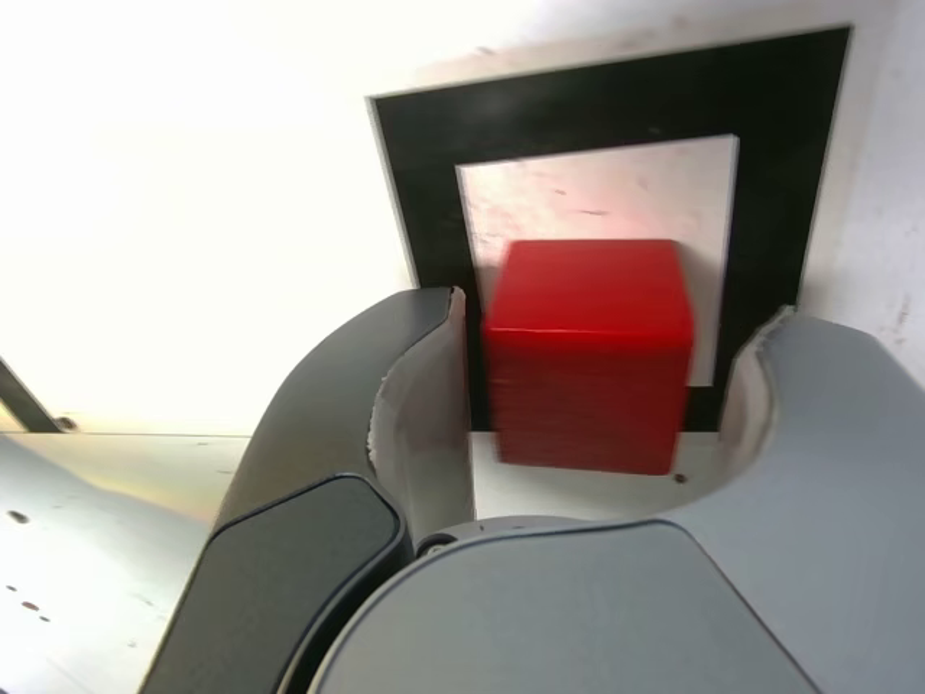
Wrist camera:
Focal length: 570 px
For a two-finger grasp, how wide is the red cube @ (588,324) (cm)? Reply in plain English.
The real width of the red cube @ (588,324) is roughly 3.9 cm.
